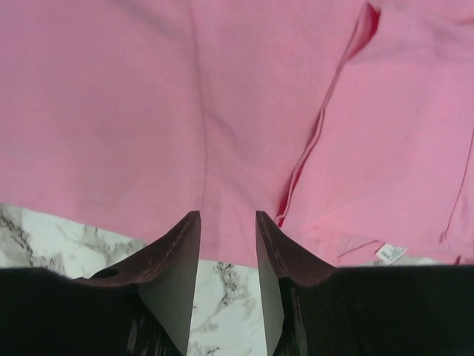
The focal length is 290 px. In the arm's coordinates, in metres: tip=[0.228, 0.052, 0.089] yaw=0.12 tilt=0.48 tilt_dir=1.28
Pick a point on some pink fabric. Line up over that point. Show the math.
Pink fabric: at (149, 111)
Spot straight below the gripper: (209, 163)
Offset right in the image ~ -0.038 m
Offset up in the image ~ 0.041 m
Image right, in the arm's axes = (cos(yaw), sin(yaw)) = (cos(0.12), sin(0.12)) = (0.993, 0.120)
Image up, in the arm's axes = (-sin(yaw), cos(yaw)) = (-0.120, 0.993)
Move = offset right * image right + offset up * image up = -0.038 * (0.993, 0.120) + 0.041 * (-0.120, 0.993) = (-0.043, 0.036) m
Target = tip + move = (0.228, 0.052) + (-0.043, 0.036) = (0.185, 0.088) m
Distance to move = sqrt((-0.043)**2 + 0.036**2) = 0.056 m
Lined up before the move (within 0.02 m)? 0.056 >= 0.02, so no
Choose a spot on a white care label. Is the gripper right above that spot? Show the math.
White care label: at (389, 254)
Spot straight below the gripper: (209, 163)
Offset right in the image ~ 0.182 m
Offset up in the image ~ -0.118 m
Image right, in the arm's axes = (cos(yaw), sin(yaw)) = (cos(0.12), sin(0.12)) = (0.993, 0.120)
Image up, in the arm's axes = (-sin(yaw), cos(yaw)) = (-0.120, 0.993)
Move = offset right * image right + offset up * image up = 0.182 * (0.993, 0.120) + (-0.118) * (-0.120, 0.993) = (0.195, -0.095) m
Target = tip + move = (0.228, 0.052) + (0.195, -0.095) = (0.423, -0.043) m
Distance to move = sqrt(0.195**2 + (-0.095)**2) = 0.217 m
Lined up (within 0.02 m)? 0.217 >= 0.02, so no
